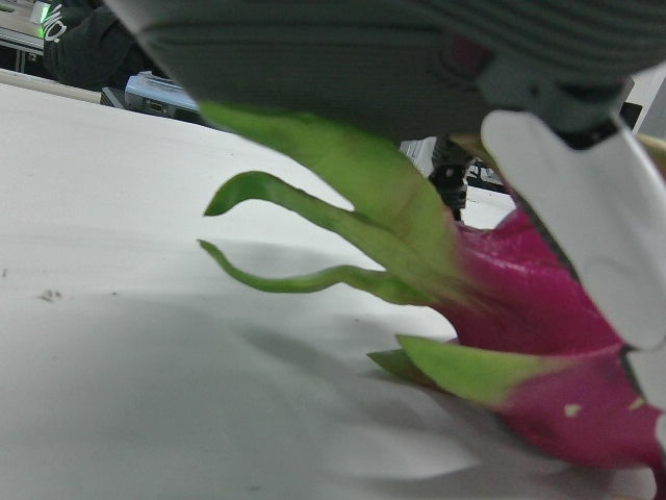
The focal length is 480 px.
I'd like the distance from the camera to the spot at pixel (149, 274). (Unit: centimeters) 21.9
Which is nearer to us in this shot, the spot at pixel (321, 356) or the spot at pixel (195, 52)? spot at pixel (195, 52)
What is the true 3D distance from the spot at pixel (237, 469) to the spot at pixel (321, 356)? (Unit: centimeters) 7.1
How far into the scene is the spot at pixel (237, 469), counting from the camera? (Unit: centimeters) 13.3
